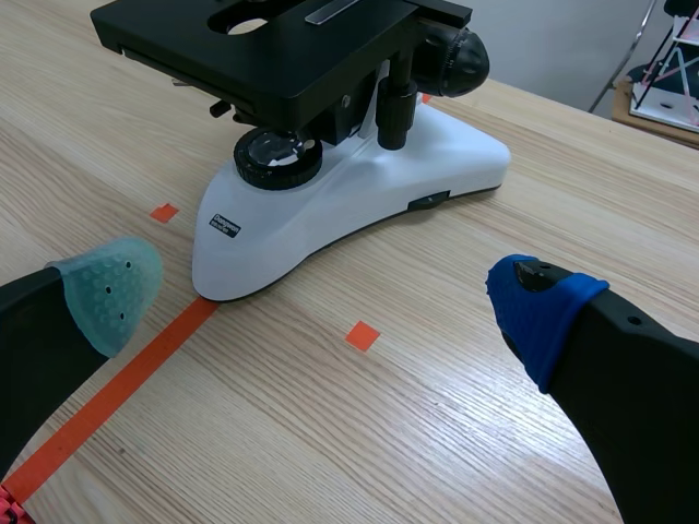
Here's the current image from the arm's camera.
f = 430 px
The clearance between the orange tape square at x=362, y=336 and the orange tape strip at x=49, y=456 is 0.10 meters.
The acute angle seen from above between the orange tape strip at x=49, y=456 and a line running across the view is 56 deg.
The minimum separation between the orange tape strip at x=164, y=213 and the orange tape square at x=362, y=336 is 0.19 meters.
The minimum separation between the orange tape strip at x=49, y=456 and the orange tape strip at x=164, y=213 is 0.09 meters.
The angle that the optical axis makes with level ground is 53 deg.
